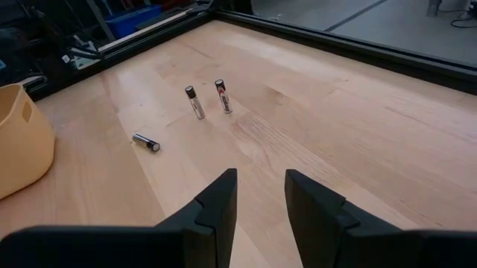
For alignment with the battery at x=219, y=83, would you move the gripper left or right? Left
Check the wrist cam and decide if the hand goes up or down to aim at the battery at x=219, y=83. Up
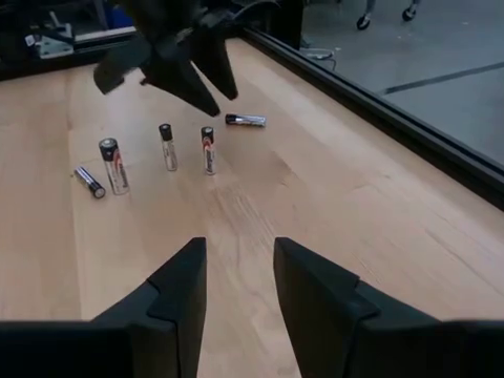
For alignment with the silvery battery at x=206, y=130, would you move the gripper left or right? Left
